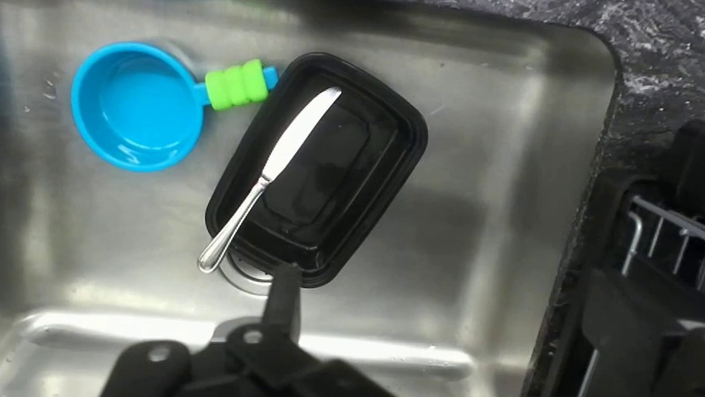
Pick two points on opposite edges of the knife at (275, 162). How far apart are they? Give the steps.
Actual span: about 22.9 cm
Endpoints: (200, 269), (330, 87)
Apparent span = sqrt((330 - 200)^2 + (269 - 87)^2) = 224 px
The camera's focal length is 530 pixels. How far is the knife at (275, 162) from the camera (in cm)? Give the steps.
Distance = focal length * actual span / apparent span = 530 * 22.9 / 224 = 54.2 cm
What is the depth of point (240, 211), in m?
0.538
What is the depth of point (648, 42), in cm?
39.0
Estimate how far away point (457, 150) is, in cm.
55.4
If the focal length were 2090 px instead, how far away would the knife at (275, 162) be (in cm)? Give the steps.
Distance = focal length * actual span / apparent span = 2090 * 22.9 / 224 = 213.7 cm
